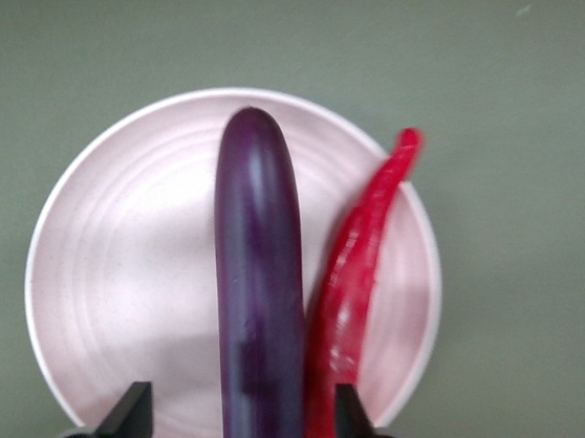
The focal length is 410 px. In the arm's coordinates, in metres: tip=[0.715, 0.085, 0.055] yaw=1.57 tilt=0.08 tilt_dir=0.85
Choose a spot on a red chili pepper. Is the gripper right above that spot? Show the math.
Red chili pepper: pixel (337, 324)
Spot straight below the gripper: (244, 396)
Offset right in the image ≈ 0.046 m
Offset up in the image ≈ 0.018 m
Image right, in the arm's axes = (cos(yaw), sin(yaw)) = (cos(1.57), sin(1.57)) = (0.001, 1.000)
Image up, in the arm's axes = (-sin(yaw), cos(yaw)) = (-1.000, 0.001)
Move = offset right × image right + offset up × image up = 0.046 × (0.001, 1.000) + 0.018 × (-1.000, 0.001) = (-0.018, 0.046) m
Goal = tip + move = (0.715, 0.085) + (-0.018, 0.046) = (0.697, 0.131) m
Distance to move = √((-0.018)² + 0.046²) = 0.049 m
Lined up (within 0.02 m)? 0.049 ≥ 0.02, so no
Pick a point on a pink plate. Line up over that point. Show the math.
Pink plate: pixel (123, 299)
Spot straight below the gripper: (244, 396)
Offset right in the image ≈ -0.062 m
Offset up in the image ≈ 0.029 m
Image right, in the arm's axes = (cos(yaw), sin(yaw)) = (cos(1.57), sin(1.57)) = (0.001, 1.000)
Image up, in the arm's axes = (-sin(yaw), cos(yaw)) = (-1.000, 0.001)
Move = offset right × image right + offset up × image up = -0.062 × (0.001, 1.000) + 0.029 × (-1.000, 0.001) = (-0.029, -0.062) m
Goal = tip + move = (0.715, 0.085) + (-0.029, -0.062) = (0.686, 0.023) m
Distance to move = √((-0.029)² + (-0.062)²) = 0.068 m
Already lined up (within 0.02 m)? 0.068 ≥ 0.02, so no
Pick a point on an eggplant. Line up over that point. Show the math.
Eggplant: pixel (258, 227)
Spot straight below the gripper: (244, 396)
Offset right in the image ≈ 0.008 m
Offset up in the image ≈ 0.068 m
Image right, in the arm's axes = (cos(yaw), sin(yaw)) = (cos(1.57), sin(1.57)) = (0.001, 1.000)
Image up, in the arm's axes = (-sin(yaw), cos(yaw)) = (-1.000, 0.001)
Move = offset right × image right + offset up × image up = 0.008 × (0.001, 1.000) + 0.068 × (-1.000, 0.001) = (-0.068, 0.008) m
Goal = tip + move = (0.715, 0.085) + (-0.068, 0.008) = (0.647, 0.093) m
Distance to move = √((-0.068)² + 0.008²) = 0.068 m
Already lined up (within 0.02 m)? 0.068 ≥ 0.02, so no
